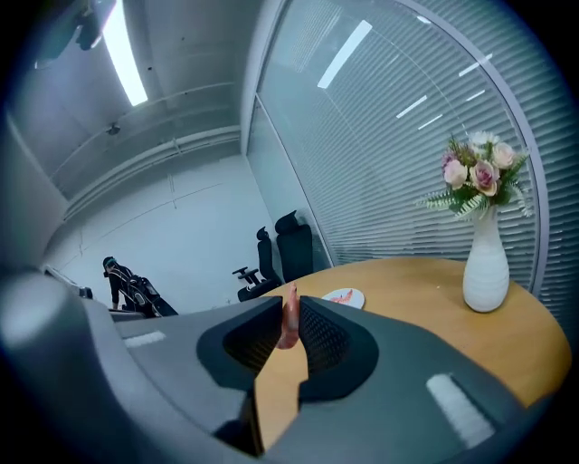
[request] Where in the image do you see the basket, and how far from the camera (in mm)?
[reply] I can't see the basket here.
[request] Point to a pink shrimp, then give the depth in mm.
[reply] (289,322), 103 millimeters
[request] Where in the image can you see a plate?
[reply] (345,296)
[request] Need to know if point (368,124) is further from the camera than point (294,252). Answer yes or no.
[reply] no
